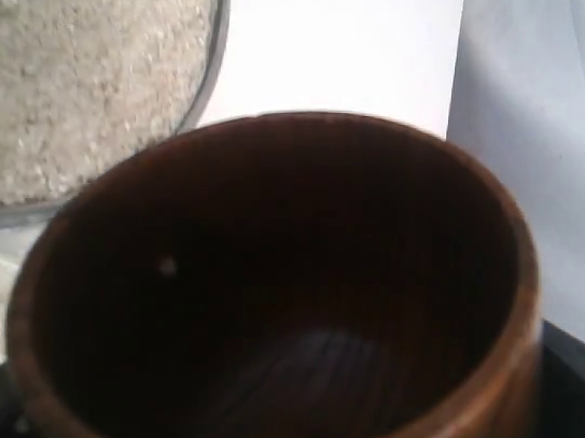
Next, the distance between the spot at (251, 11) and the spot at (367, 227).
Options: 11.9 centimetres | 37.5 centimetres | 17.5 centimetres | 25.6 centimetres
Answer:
25.6 centimetres
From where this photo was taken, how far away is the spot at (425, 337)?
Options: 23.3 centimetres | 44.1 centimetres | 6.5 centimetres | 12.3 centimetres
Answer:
12.3 centimetres
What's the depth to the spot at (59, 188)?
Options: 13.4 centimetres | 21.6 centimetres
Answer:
21.6 centimetres
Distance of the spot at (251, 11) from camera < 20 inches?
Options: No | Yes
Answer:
Yes
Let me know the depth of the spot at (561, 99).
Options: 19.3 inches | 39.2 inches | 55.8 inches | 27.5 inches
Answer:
27.5 inches
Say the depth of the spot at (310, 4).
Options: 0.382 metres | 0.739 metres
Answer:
0.382 metres
